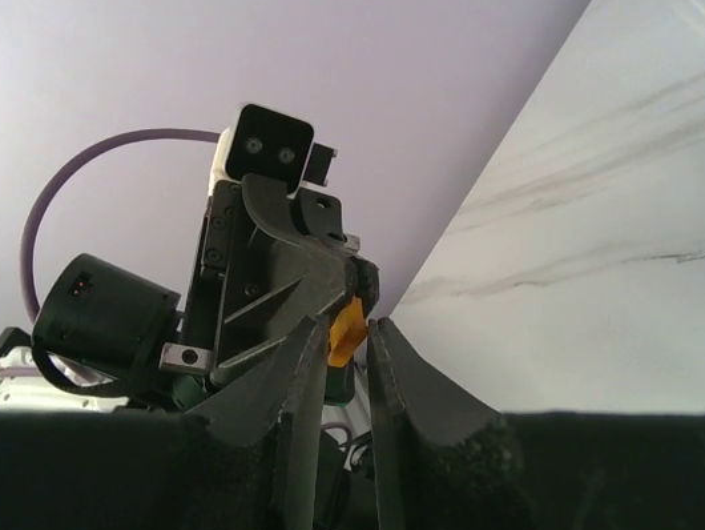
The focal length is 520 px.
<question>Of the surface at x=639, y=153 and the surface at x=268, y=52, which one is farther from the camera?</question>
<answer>The surface at x=268, y=52.</answer>
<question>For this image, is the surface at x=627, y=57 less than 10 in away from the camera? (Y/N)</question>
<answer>N.</answer>
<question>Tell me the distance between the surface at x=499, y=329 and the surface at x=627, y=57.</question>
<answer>Approx. 13.1 in.</answer>
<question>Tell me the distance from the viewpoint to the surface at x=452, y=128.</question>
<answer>Approx. 28.9 in.</answer>
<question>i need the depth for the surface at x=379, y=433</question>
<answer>Approx. 4.2 in.</answer>
